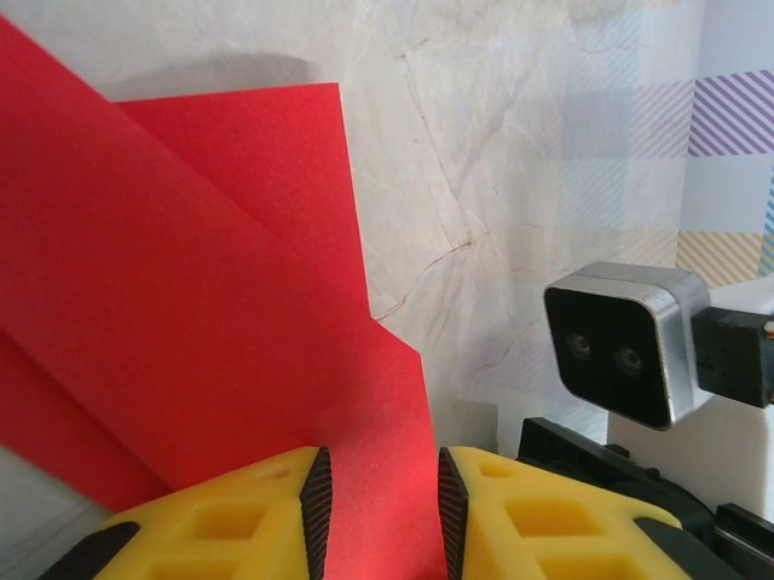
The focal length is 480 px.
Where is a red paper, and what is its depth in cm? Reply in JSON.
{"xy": [173, 314], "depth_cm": 6.8}
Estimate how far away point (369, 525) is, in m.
0.107
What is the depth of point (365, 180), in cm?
10.6
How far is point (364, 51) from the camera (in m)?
0.101
